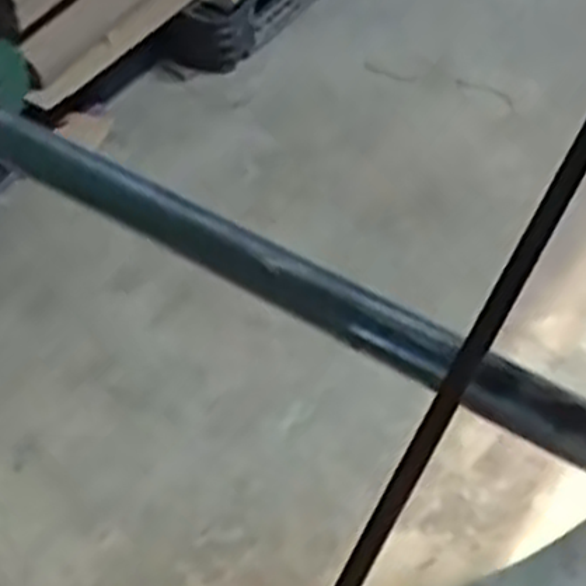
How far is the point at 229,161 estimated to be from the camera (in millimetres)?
2111

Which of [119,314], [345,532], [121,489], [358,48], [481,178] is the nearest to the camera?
[345,532]

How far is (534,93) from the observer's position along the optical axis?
7.261ft

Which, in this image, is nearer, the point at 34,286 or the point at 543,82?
the point at 34,286

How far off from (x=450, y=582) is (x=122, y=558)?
462 mm

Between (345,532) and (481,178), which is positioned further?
(481,178)

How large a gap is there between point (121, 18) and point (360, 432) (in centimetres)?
109.2

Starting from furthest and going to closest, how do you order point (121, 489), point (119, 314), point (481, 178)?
point (481, 178) → point (119, 314) → point (121, 489)

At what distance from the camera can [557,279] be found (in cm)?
181.3

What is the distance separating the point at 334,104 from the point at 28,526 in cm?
112.9

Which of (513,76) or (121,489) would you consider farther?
(513,76)

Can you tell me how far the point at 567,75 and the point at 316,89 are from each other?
536mm

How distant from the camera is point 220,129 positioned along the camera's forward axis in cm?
217.3

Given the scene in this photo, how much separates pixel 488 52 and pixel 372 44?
0.261 metres

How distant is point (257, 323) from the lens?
1667mm

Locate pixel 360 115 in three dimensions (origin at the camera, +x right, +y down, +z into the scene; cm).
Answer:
(14.2, -36.9, 219.3)

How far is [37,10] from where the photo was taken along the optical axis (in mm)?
2031

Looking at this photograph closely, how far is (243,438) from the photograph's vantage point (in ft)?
5.150

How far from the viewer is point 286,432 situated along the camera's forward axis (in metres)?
1.571

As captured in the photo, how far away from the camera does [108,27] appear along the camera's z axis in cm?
216.5

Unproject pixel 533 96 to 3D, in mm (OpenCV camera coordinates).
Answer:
(506, -414, 2211)

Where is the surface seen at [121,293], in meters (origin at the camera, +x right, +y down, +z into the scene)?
(-0.292, 0.002, 1.763)

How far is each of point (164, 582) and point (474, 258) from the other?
0.906 m
